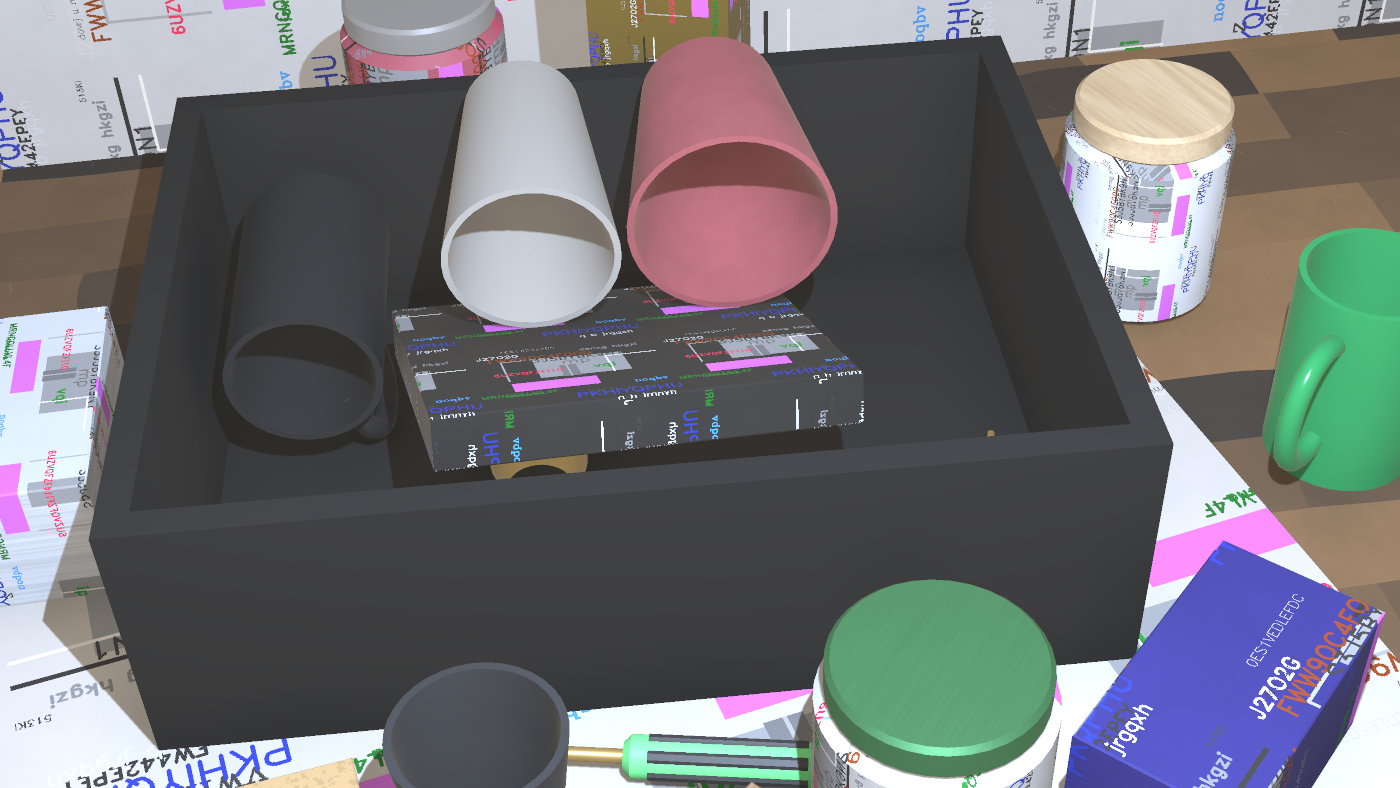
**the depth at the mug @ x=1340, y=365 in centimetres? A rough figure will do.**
The mug @ x=1340, y=365 appears at a camera distance of 83 cm.

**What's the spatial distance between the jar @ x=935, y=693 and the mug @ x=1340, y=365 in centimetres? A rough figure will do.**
A straight line from the jar @ x=935, y=693 to the mug @ x=1340, y=365 would be 28 cm long.

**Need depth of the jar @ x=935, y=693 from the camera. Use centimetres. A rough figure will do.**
The depth of the jar @ x=935, y=693 is 65 cm.

